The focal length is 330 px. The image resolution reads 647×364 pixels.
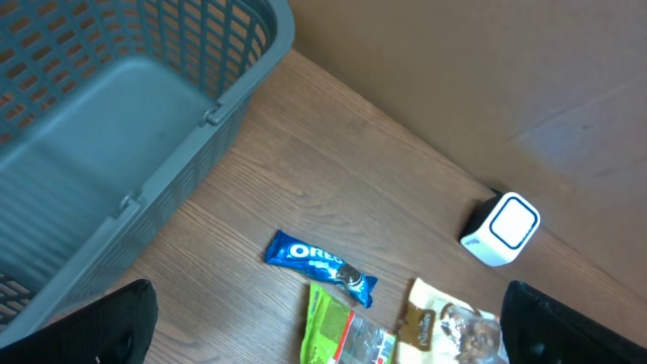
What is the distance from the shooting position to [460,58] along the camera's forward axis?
539 millimetres

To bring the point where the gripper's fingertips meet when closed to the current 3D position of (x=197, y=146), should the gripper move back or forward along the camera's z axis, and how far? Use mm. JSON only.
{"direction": "forward", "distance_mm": 207}

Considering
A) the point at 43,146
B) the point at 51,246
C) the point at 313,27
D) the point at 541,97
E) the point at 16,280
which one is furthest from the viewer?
the point at 313,27

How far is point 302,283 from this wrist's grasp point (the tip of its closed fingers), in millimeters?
466

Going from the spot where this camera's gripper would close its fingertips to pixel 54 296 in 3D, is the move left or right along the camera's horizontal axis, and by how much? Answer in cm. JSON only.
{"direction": "left", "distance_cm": 19.1}

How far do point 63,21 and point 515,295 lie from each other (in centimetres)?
56.1

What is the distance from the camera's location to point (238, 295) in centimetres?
50.7

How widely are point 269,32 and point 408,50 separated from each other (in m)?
0.300

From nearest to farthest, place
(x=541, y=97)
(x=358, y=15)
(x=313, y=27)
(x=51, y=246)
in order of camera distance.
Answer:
(x=51, y=246) → (x=541, y=97) → (x=358, y=15) → (x=313, y=27)

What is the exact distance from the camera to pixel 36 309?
0.223 metres

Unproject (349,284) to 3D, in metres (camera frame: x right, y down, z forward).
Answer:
(0.037, 0.160, 0.521)

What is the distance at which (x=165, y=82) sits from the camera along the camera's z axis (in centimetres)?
54.9

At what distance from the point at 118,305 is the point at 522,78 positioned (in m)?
0.596

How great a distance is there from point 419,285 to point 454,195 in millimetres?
210

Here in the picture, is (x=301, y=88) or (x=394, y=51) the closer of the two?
(x=394, y=51)

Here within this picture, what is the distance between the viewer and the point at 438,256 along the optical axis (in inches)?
24.92

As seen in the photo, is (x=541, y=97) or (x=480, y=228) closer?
(x=541, y=97)

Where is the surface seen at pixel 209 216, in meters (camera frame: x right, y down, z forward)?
(-0.188, 0.053, 0.530)

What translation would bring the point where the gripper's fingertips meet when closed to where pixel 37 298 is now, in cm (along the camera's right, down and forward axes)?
(-19.9, 4.6, 13.0)

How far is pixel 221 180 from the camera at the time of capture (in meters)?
0.555

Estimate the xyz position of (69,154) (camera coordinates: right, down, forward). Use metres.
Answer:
(-0.375, -0.043, 0.475)

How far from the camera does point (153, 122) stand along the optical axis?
0.524 m

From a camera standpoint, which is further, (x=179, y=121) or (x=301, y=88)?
(x=301, y=88)

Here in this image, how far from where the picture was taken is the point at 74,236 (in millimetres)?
447

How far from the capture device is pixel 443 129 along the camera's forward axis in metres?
0.671

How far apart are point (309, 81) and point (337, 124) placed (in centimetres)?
10.8

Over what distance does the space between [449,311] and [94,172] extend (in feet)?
2.079
